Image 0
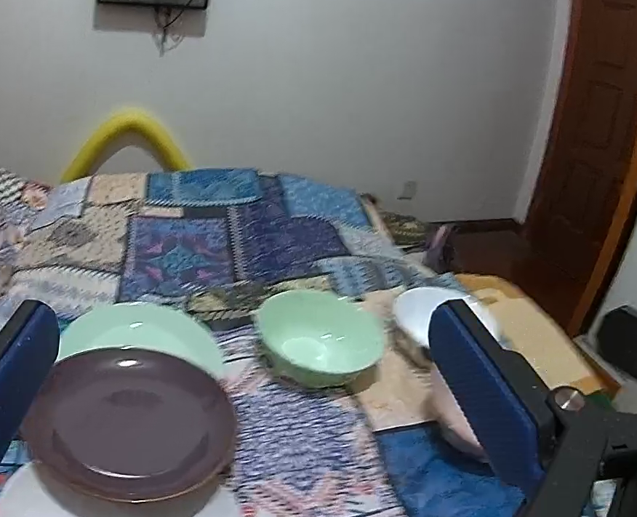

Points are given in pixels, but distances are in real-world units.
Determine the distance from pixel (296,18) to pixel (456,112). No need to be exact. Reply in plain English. Just about 3 ft.
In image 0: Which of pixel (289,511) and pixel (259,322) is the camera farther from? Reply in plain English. Pixel (259,322), by depth.
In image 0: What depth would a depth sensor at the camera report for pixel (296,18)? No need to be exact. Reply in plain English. I'd say 5 ft.
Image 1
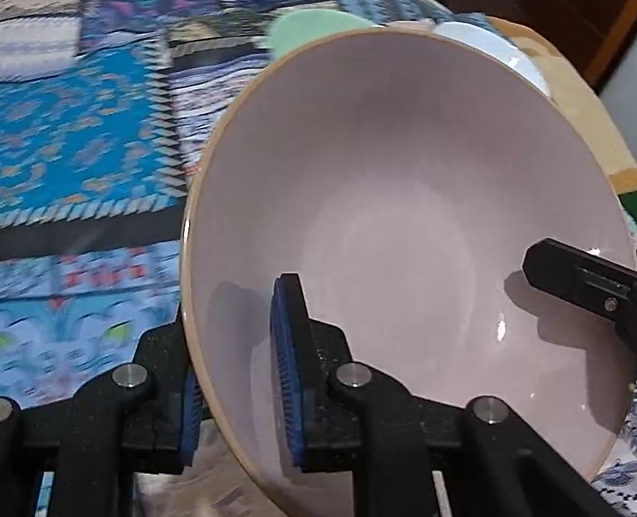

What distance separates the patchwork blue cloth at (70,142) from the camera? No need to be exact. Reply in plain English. Around 1 ft.
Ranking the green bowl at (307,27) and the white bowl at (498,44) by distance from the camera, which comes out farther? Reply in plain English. The white bowl sits farther back.
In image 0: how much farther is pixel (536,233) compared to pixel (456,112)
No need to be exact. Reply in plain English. I'd say 1 ft.
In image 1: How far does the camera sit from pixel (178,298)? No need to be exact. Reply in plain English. 1 ft, roughly.
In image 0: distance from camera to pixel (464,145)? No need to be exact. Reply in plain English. 7 ft or so.
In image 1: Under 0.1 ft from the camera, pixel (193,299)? no
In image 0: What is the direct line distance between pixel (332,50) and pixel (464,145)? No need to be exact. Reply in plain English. It's about 3 ft.
